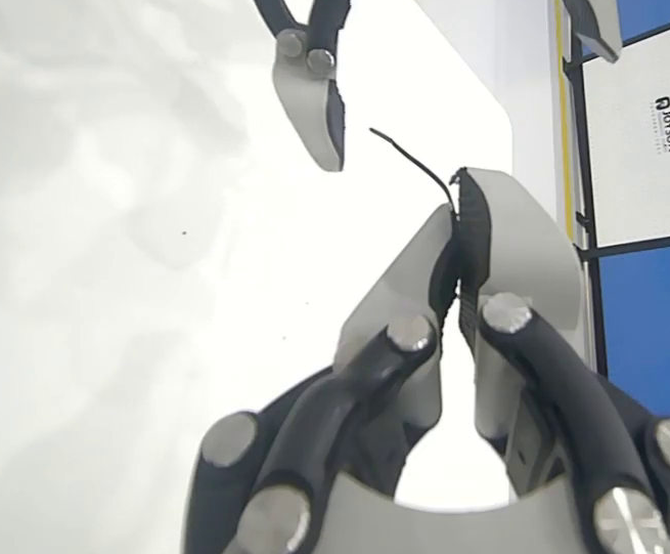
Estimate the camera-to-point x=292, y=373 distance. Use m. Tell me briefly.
From where the picture was taken, point x=292, y=373 is about 0.32 m away.
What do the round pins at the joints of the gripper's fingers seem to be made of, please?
Shiny, silvery metal
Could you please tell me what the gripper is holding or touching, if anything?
The gripper is pinching a thin, dark, wire-like strand between its fingertips.
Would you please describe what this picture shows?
A robot gripper with grey and black fingers holds a thin dark strand over a bright white surface, with parts of other similar grippers at the top and blue and white panels with black edges on the right.
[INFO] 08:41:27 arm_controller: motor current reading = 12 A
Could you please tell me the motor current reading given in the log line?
12 A
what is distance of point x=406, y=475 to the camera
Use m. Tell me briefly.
Point x=406, y=475 has a depth from the camera of 0.37 m.
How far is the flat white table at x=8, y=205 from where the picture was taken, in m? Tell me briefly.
The distance from the camera to the flat white table at x=8, y=205 is 0.25 m.
